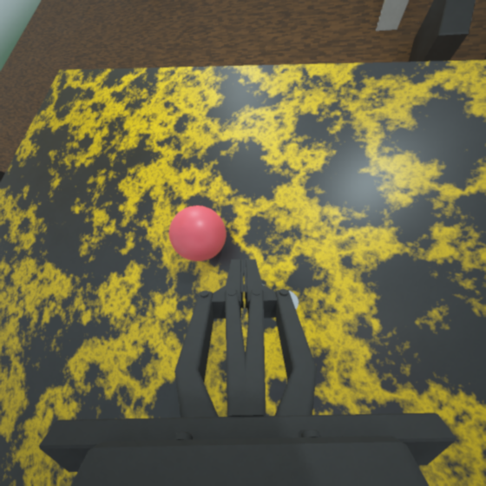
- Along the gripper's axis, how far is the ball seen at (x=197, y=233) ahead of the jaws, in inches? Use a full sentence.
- Along where the gripper points, the separation between its tips and the ball seen at (x=197, y=233) is 2.2 inches.
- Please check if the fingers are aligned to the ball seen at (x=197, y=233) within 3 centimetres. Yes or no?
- No
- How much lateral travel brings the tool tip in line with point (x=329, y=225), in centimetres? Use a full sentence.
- The lateral move that lines the hand up with point (x=329, y=225) is 10.3 centimetres right.
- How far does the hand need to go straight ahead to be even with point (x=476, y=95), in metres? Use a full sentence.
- Looking down the gripper's axis, the fingertips are behind point (x=476, y=95) by 0.140 metres.
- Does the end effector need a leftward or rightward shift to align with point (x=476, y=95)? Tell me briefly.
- To reach point (x=476, y=95), the hand has to go right.
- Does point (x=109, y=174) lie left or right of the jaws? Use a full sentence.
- In the photo, point (x=109, y=174) is found to the left of the gripper.
